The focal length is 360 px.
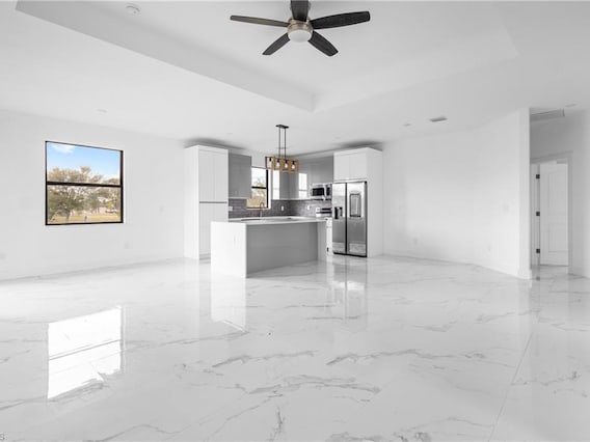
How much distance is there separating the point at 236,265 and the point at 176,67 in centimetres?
287

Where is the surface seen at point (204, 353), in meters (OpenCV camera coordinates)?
(-0.64, 0.93, 2.53)

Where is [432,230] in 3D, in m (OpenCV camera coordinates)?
(2.75, 0.20, 7.22)

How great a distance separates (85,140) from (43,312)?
3558mm

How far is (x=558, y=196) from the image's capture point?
679cm

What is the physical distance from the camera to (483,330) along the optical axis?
3.00m

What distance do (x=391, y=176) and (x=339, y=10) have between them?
512 cm

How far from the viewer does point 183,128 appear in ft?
21.0

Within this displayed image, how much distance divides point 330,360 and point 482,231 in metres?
5.03

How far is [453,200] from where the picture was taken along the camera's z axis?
6.91 metres

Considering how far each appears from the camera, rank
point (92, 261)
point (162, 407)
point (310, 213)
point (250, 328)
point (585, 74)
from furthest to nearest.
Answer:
point (310, 213) → point (92, 261) → point (585, 74) → point (250, 328) → point (162, 407)

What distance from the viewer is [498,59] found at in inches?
140

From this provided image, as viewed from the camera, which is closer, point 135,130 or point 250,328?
point 250,328

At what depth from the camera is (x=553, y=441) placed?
1602 mm

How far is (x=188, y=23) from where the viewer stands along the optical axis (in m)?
3.25

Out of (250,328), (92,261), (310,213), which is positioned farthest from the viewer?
(310,213)

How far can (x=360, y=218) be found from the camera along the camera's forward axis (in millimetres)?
7666

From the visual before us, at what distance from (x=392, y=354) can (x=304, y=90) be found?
3.75 m

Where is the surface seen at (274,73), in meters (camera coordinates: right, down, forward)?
(-0.25, -1.81, 4.39)

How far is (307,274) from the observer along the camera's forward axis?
5.50 meters

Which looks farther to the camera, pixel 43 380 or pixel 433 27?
pixel 433 27

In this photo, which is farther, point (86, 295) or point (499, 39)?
point (86, 295)

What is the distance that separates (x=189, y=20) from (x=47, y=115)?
3.66 m
